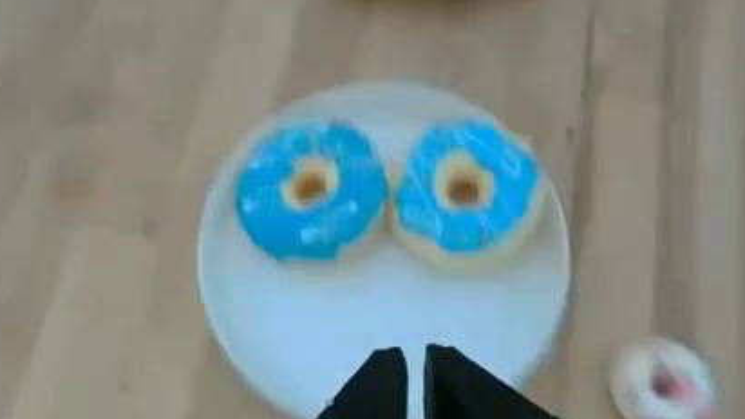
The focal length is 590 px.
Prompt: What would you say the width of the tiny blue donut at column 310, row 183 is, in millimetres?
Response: About 81mm, judging by the image.

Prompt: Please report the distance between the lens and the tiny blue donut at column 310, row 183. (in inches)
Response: 12.4in or so.

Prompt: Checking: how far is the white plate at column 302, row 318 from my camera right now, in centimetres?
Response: 31.7cm or so.

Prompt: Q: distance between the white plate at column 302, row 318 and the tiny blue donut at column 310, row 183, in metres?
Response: Just about 0.073m.

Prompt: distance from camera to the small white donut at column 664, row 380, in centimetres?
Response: Approximately 30.0cm.

